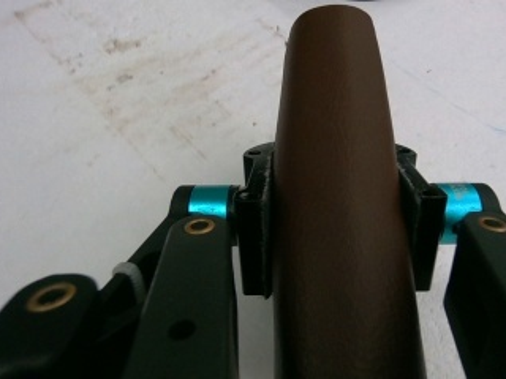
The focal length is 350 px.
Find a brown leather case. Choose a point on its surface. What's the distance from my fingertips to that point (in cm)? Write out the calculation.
Where the fingertips would meet: at (325, 209), depth ≈ 11.2 cm
Brown leather case: at (343, 292), depth ≈ 7.5 cm
Forward = object depth − fingertip depth = 7.5 − 11.2 = -3.7 cm
Right of the fingertips ≈ 0.1 cm
Down from the fingertips ≈ 1.6 cm
Straight-line distance = √(forward² + right² + down²) = √((-3.7)² + 0.1² + 1.6²) = 4.0 cm
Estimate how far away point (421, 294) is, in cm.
14.3
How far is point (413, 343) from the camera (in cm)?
7.4
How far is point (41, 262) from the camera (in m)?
0.140
